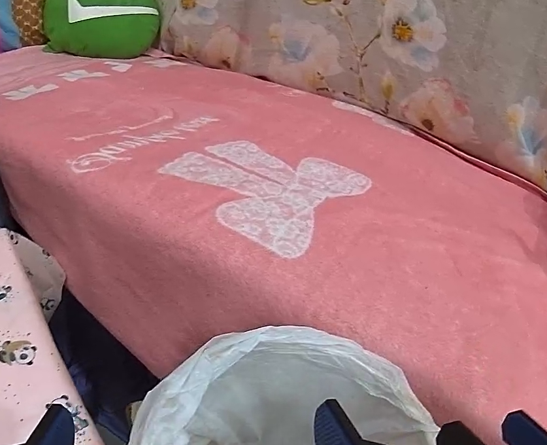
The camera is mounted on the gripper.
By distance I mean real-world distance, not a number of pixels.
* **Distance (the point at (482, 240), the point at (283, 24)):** 69.4 cm
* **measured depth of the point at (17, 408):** 23.2 cm
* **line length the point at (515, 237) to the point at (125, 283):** 60.4 cm
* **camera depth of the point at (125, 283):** 47.1 cm
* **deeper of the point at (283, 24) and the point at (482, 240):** the point at (283, 24)
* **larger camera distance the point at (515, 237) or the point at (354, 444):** the point at (515, 237)
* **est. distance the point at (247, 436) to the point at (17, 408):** 25.6 cm
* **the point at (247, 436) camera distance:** 40.0 cm
